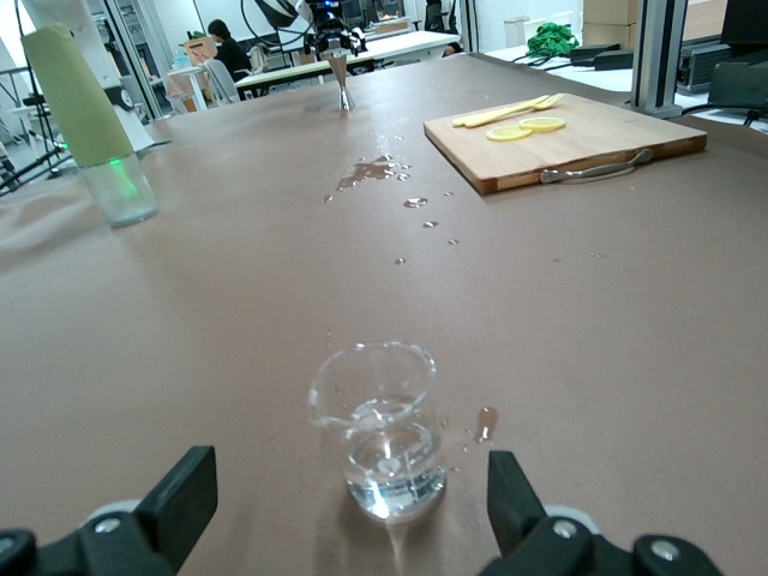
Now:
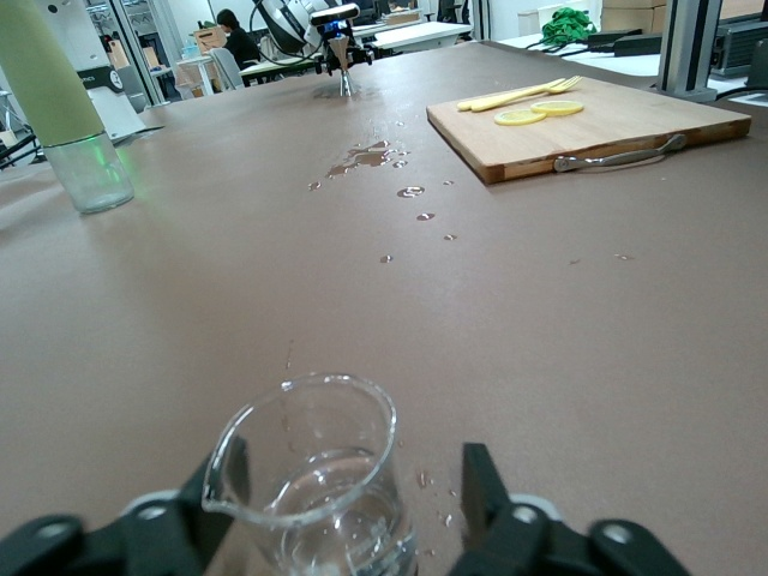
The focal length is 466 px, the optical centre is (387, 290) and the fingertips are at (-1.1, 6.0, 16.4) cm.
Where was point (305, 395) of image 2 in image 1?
[371, 355]
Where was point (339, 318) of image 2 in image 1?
[365, 310]
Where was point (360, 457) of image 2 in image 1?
[402, 404]
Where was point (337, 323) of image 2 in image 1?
[364, 314]
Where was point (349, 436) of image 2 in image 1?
[397, 385]
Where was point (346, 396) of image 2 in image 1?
[398, 357]
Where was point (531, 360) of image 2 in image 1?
[523, 337]
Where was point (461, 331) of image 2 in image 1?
[467, 317]
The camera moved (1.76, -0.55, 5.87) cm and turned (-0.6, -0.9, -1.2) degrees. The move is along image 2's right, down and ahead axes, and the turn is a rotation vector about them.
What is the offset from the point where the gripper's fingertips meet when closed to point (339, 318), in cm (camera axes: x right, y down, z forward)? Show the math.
Same point in image 1: (365, 310)
Lens distortion: small
Without the rotation = (365, 310) rotated by (0.6, 0.9, 1.2) degrees = (372, 305)
Parallax in x = 372 − 339 = 33 px
Pixels from centre = 372 − 387 = -15 px
Depth = (focal length × move right − pixels from centre × move ahead) / parallax = (466 × 1.76 − (-15) × 5.87) / 33 = (820.16 − (-88.05)) / 33 = 908.21 / 33 = 27.5 cm
Right of the camera = (x − centre x) × depth / focal length = (339 − 387) × 27.5 / 466 = -2.8 cm
Down from the camera = (y − centre y) × depth / focal length = (318 − 290) × 27.5 / 466 = 1.7 cm
From the fingertips = (right, down, depth) − fingertips = (-2.8, 1.7, 27.5) − (-1.1, 6.0, 16.4) = (-1.7, -4.3, 11.1) cm
Would closing now pinch that exact spot? no
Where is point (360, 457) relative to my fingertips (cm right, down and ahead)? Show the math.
Same point in image 1: (402, 404)
Lens distortion: small
Without the rotation = (402, 404) rotated by (0.6, 0.9, 1.2) degrees = (407, 399)
Parallax in y = 399 − 457 = -58 px
Pixels from centre = 399 − 290 = 109 px
Depth = (focal length × move down − pixels from centre × move ahead) / parallax = (466 × (-0.55) − 109 × 5.87) / (-58) = (-256.3 − 639.83) / (-58) = -896.13 / (-58) = 15.5 cm
Right of the camera = (x − centre x) × depth / focal length = (360 − 387) × 15.5 / 466 = -0.9 cm
Down from the camera = (y − centre y) × depth / focal length = (457 − 290) × 15.5 / 466 = 5.6 cm
From the fingertips = (right, down, depth) − fingertips = (-0.9, 5.6, 15.5) − (-1.1, 6.0, 16.4) = (0.2, -0.4, -0.9) cm
Would closing now pinch that exact spot? yes
